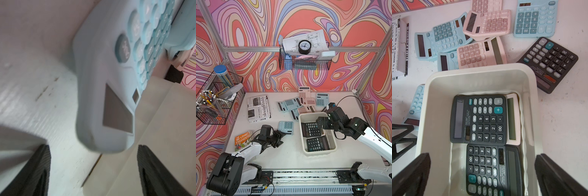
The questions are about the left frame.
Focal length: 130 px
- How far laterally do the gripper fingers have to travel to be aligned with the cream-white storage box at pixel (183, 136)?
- Right by 11.4 centimetres
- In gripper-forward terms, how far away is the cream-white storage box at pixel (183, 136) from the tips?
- Approximately 6.2 centimetres
